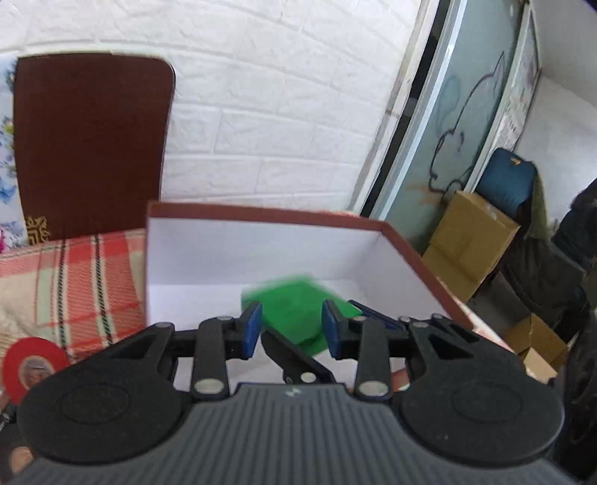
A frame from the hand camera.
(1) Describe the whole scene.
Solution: A black gripper with blue tips faces an open, white-lined box with a brown rim, and a blurry green item is seen against the box's interior. To the left are a red plaid cloth and an upright dark brown panel against a white brick-patterned wall. On the right are a frosted glass panel with dark line markings, cardboard boxes and a pile of dark items.
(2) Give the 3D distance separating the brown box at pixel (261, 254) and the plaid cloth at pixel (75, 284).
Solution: 0.221 metres
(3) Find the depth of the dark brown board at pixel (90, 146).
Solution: 0.257 metres
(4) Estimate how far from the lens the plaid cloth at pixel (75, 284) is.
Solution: 0.237 metres
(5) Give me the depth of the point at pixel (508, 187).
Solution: 1.103 metres
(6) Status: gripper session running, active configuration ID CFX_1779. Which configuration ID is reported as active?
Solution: CFX_1779
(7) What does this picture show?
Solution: A black gripper with blue fingertips is in front of an open white box with a brown rim, with a blurry green object between the gripper and the box's interior.
